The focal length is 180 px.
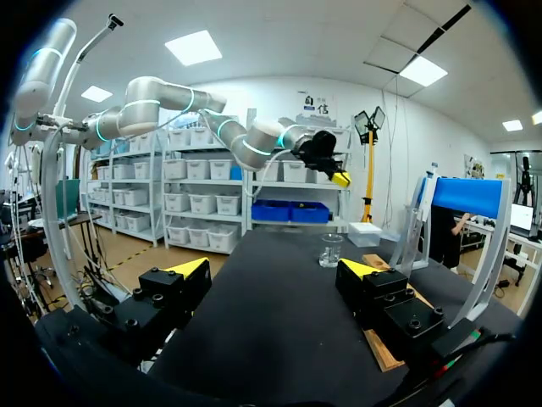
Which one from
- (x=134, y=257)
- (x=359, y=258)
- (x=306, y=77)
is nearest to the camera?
(x=359, y=258)

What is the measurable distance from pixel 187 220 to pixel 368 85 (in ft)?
11.627

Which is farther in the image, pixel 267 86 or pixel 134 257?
pixel 267 86

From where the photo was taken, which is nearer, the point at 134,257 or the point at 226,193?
the point at 134,257

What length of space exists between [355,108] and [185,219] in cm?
307.1

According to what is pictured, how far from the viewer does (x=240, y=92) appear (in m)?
2.362

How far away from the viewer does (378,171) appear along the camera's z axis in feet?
7.581

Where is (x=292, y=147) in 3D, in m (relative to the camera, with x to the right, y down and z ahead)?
(0.056, -0.158, 0.539)

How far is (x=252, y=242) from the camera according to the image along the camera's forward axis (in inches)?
25.41

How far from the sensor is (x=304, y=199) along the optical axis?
8.138 ft

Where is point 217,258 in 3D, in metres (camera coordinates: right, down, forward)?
(-0.702, 0.735, 2.029)

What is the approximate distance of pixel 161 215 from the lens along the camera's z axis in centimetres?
231.6

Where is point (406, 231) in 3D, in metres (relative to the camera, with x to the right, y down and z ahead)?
(0.350, 0.090, 0.376)

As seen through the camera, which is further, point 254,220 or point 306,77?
point 306,77

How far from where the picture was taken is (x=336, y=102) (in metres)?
2.280

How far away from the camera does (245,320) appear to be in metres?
0.251

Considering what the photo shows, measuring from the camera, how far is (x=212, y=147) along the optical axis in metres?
1.969

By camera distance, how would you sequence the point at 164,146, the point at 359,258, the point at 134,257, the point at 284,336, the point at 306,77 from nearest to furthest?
the point at 284,336 < the point at 359,258 < the point at 134,257 < the point at 164,146 < the point at 306,77

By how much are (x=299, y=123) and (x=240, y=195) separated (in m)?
1.284

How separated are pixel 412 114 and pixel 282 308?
11.479 ft

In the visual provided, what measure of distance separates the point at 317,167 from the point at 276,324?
384mm

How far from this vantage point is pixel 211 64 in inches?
76.59

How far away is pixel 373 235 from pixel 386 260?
0.142 meters
